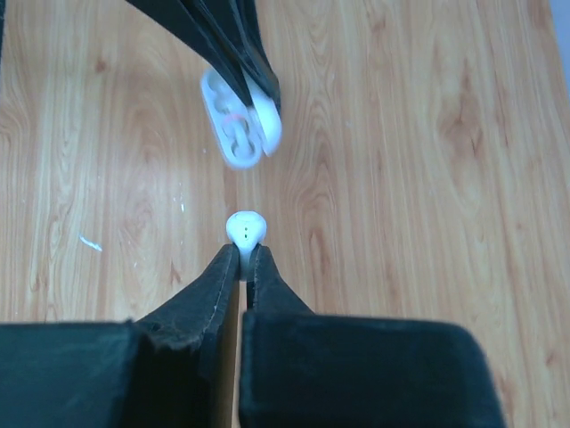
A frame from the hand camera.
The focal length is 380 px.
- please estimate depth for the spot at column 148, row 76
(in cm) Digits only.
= 44.2
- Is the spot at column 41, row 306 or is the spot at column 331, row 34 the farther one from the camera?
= spot at column 331, row 34
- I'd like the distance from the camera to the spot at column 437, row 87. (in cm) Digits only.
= 49.3
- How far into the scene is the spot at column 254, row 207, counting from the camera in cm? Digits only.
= 43.1
